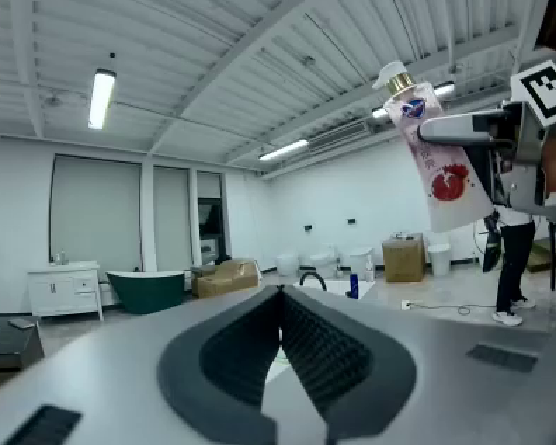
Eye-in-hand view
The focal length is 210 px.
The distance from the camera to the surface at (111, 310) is 281 cm.
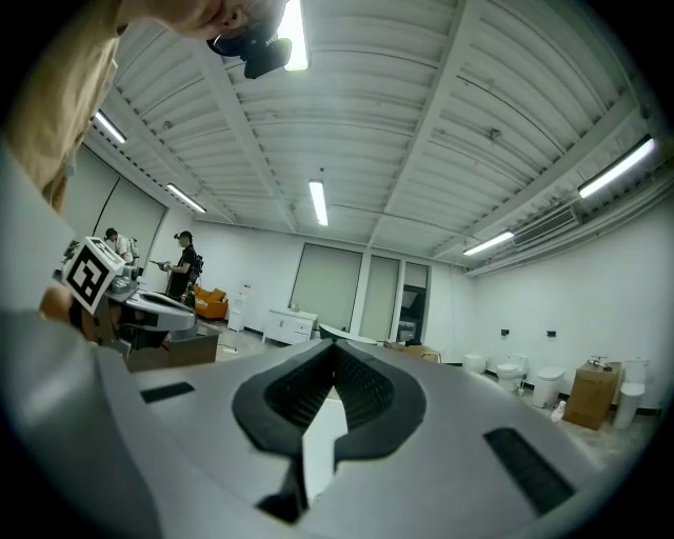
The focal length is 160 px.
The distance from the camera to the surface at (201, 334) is 86 cm.
